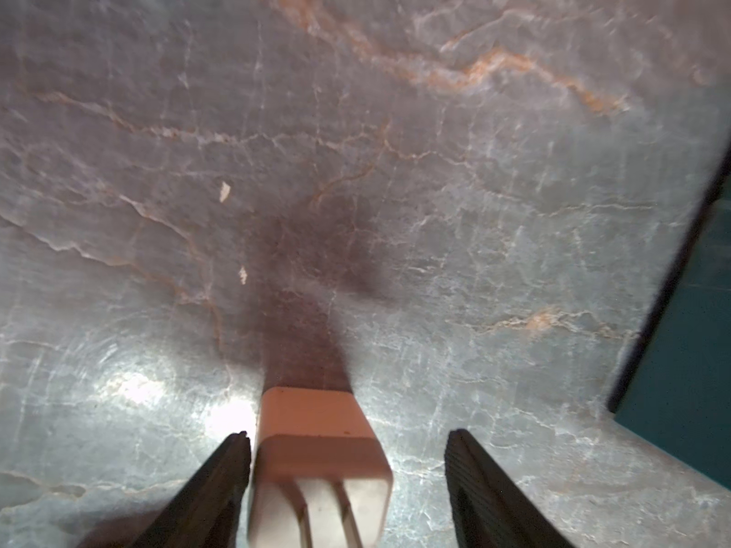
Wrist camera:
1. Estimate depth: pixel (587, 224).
15.9 cm.
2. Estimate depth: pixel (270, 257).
11.6 cm.
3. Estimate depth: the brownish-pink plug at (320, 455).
8.9 cm.
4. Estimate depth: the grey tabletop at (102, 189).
9.6 cm.
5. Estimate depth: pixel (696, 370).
15.6 cm.
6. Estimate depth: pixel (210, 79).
10.1 cm.
